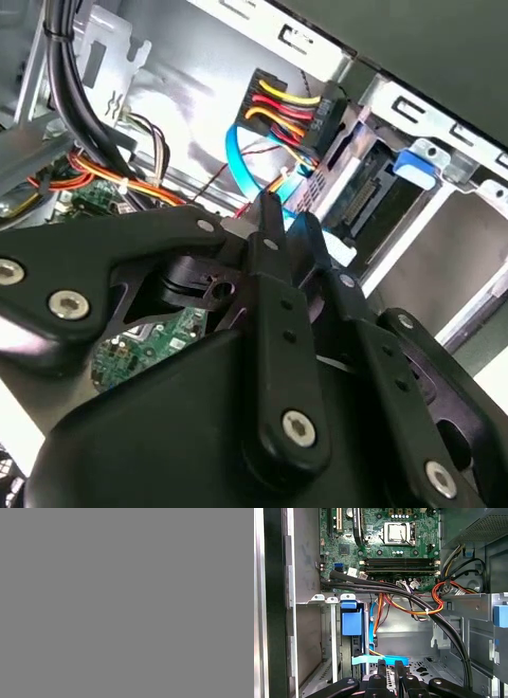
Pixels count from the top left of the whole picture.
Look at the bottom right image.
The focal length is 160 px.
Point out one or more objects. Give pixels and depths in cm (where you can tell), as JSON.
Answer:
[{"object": "cable", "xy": [375, 658]}, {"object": "motherboard", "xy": [385, 547], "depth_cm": 32.4}, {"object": "disk", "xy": [351, 623], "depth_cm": 18.2}]

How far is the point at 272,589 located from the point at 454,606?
268mm

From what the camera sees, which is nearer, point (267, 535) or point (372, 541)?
point (267, 535)

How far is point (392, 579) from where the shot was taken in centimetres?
30.8

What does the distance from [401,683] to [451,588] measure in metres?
0.25

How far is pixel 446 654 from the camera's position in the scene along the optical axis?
0.31 meters

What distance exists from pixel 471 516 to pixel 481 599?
0.421ft

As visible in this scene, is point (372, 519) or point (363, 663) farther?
point (372, 519)

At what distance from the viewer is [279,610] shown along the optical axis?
0.532ft

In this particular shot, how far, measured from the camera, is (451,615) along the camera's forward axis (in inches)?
11.22

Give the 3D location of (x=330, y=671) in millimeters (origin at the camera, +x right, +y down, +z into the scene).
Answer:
(-81, 108, 251)

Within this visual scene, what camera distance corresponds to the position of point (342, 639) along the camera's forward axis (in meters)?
0.19

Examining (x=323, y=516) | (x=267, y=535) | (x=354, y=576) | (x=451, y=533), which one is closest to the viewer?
(x=267, y=535)

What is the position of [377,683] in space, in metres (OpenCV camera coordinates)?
(-0.002, 0.051, 0.102)

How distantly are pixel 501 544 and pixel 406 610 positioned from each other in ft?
0.77

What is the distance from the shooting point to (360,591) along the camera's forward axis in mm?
252

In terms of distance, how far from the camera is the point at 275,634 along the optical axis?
0.532ft

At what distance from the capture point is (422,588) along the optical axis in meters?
0.33
